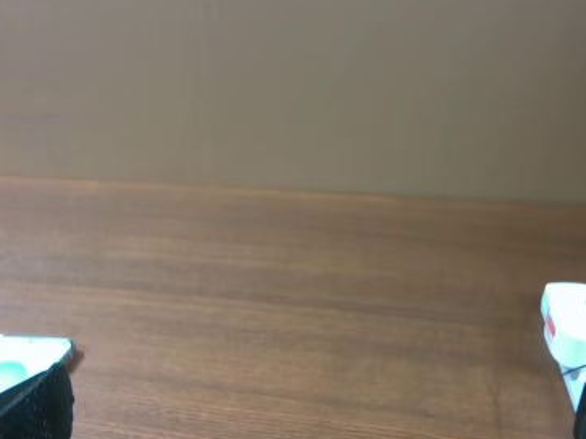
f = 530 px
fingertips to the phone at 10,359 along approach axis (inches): 8.6
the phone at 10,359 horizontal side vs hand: left
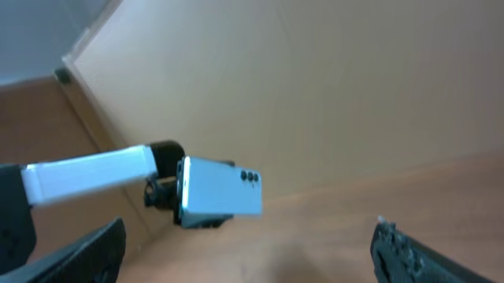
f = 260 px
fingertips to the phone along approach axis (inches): 8.5
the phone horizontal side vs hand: left
